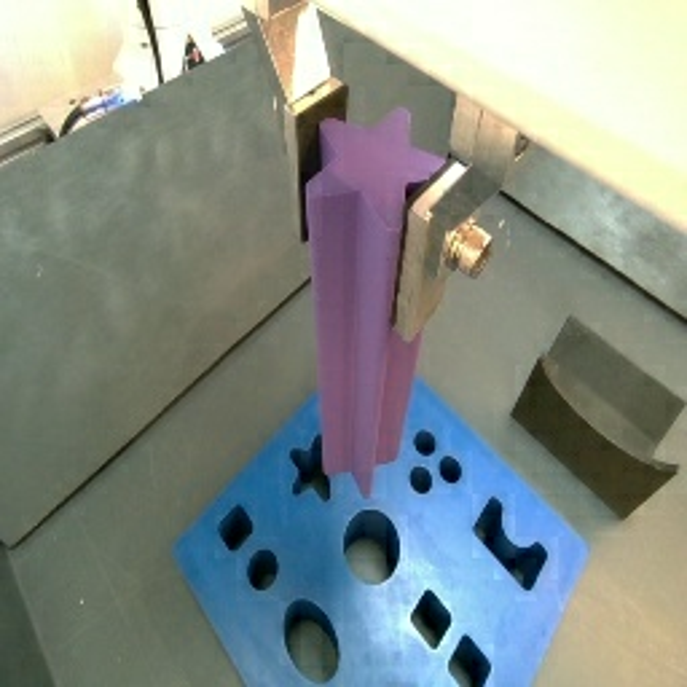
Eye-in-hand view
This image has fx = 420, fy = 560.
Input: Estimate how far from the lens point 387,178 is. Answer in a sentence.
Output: In camera coordinates, point 387,178 has a depth of 138 mm.
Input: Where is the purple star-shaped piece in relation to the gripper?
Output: The purple piece is held between the two metal jaws of the gripper.
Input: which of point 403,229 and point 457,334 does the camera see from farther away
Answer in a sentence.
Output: For point 403,229 versus point 457,334, the deeper object is point 457,334.
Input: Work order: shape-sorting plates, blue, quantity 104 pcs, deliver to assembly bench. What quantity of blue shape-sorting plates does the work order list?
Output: The work order lists 104 pcs.
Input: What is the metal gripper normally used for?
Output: Gripping and holding objects
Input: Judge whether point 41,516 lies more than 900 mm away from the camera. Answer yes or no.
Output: No.
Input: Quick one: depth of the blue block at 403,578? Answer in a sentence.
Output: The distance between the lens and the blue block at 403,578 is 317 mm.
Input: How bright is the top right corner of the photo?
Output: Very bright, nearly washed out
